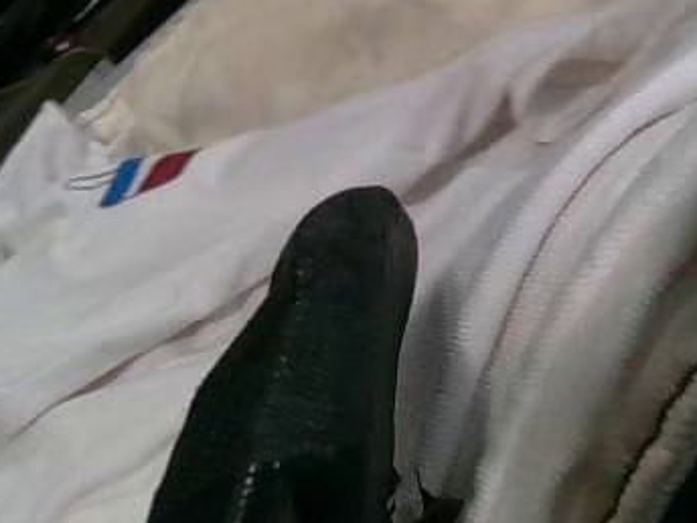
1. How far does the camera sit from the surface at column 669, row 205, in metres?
Roughly 0.058 m
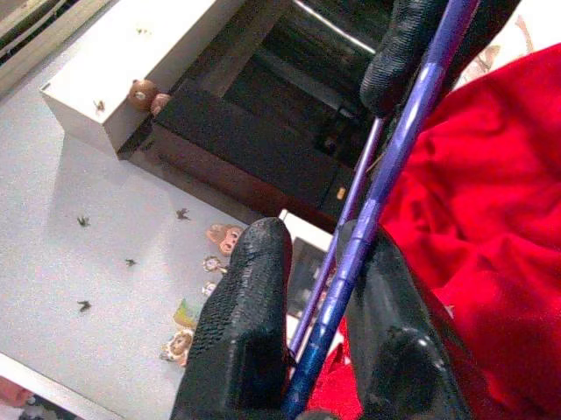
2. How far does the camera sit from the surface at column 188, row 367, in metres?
Roughly 0.061 m
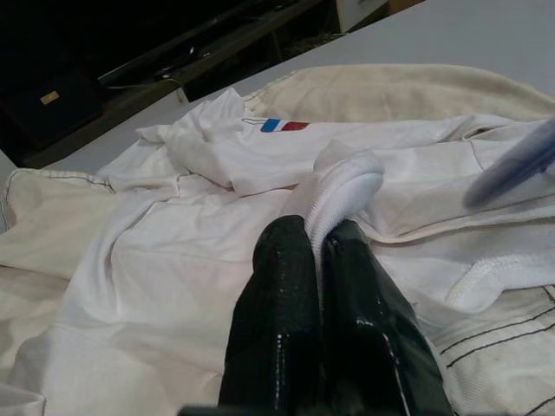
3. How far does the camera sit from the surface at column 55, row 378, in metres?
Roughly 0.167 m
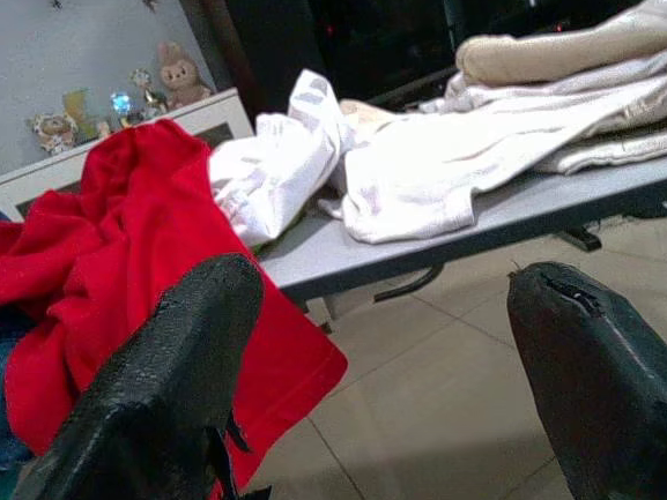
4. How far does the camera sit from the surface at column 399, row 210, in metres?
Roughly 0.361 m
